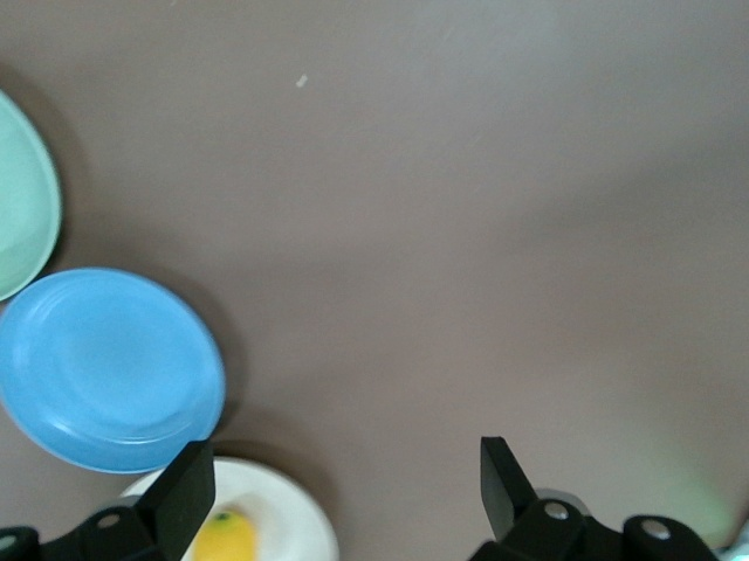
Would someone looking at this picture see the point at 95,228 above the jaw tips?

yes

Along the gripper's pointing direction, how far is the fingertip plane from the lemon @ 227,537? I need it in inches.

8.7

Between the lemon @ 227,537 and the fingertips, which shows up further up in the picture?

the fingertips

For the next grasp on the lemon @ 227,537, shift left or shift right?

left

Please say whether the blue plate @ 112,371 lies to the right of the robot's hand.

no

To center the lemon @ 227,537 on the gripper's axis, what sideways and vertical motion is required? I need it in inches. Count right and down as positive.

(-4.8, 7.7)

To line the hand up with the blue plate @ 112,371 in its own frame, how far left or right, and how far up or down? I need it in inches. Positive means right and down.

(-8.8, 1.9)

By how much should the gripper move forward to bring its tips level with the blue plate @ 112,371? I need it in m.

0.238

